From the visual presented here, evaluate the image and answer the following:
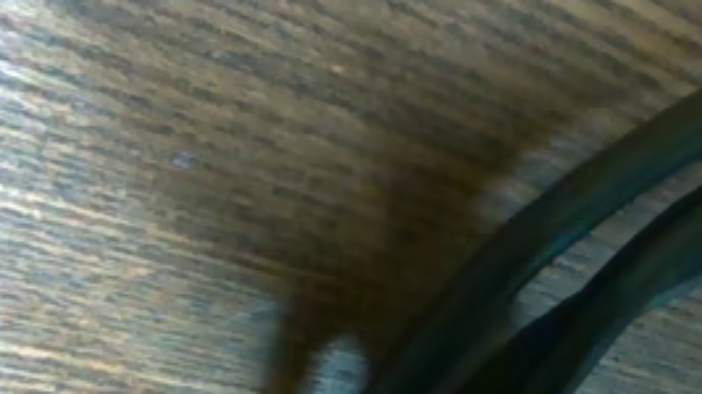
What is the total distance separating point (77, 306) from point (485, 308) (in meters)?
0.039

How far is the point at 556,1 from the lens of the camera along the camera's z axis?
3.37 inches

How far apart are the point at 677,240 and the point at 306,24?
43mm

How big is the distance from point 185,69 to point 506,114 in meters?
0.032

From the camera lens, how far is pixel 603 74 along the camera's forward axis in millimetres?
90

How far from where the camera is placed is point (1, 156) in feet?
0.253

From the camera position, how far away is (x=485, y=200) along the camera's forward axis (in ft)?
0.299

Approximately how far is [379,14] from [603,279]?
0.036 meters

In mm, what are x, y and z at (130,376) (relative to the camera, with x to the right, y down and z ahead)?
(-22, 18, 87)

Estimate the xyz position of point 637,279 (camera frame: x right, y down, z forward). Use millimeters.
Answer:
(30, 8, 85)

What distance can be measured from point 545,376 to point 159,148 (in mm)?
44

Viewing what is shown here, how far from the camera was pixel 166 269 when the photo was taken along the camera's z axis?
85 millimetres

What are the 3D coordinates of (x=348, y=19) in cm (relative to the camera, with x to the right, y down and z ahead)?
(0.0, -1.6, 8.1)

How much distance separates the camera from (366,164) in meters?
0.086

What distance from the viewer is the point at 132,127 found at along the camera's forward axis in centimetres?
7.9

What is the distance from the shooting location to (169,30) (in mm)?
77

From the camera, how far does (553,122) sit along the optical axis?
3.54 inches

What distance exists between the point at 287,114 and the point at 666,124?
0.038 m
